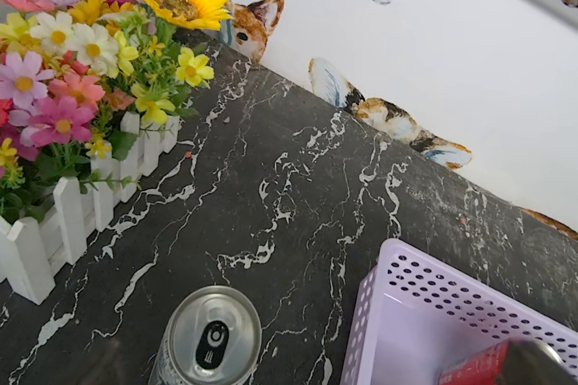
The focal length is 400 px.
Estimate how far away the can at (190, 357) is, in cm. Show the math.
Real size ~ 5.2 cm
Edge pixels: (159, 347), (249, 376)
Size in the image = sqrt((249 - 159)**2 + (376 - 347)**2) = 95 px
Depth = focal length * real size / size in the image = 400 * 5.2 / 95 = 21.9 cm
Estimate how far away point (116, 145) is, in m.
0.330
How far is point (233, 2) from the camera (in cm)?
59.6
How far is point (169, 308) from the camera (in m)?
0.365
